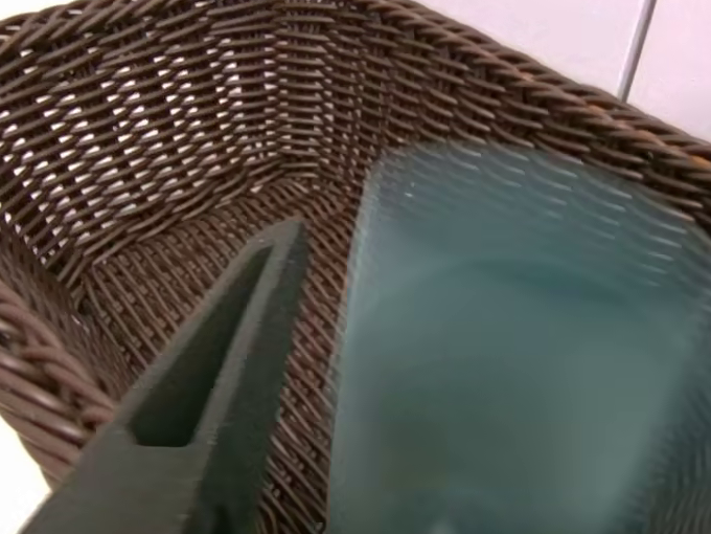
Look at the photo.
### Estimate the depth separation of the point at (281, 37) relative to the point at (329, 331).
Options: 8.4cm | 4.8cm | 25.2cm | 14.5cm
4.8cm

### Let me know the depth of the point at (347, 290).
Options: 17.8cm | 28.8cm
28.8cm

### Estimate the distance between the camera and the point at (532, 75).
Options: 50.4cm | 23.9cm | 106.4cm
23.9cm

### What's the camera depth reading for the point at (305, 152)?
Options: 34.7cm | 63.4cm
34.7cm

